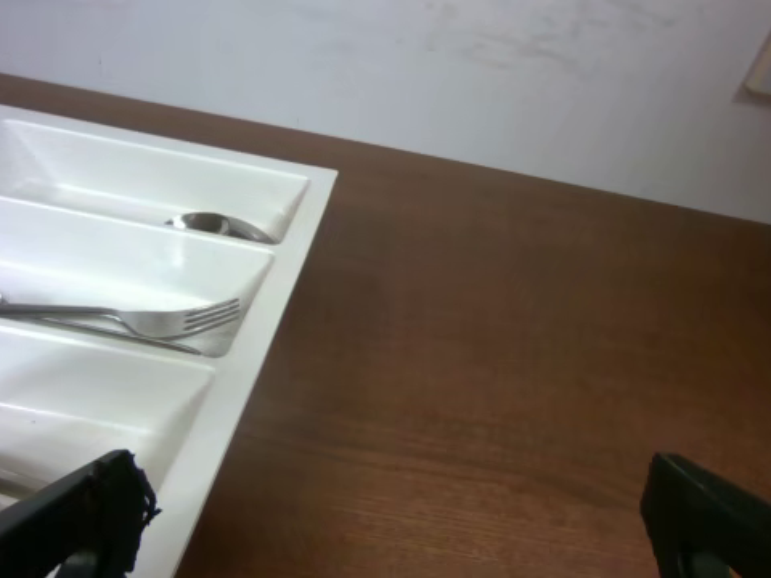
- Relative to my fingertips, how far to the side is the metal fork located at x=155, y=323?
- 14.6 centimetres left
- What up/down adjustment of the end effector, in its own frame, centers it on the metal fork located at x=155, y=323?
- 8.1 centimetres down
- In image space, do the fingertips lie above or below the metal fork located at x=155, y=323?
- below
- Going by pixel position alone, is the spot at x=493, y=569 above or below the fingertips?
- below
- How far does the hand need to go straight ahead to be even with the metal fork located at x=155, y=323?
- around 20.7 centimetres
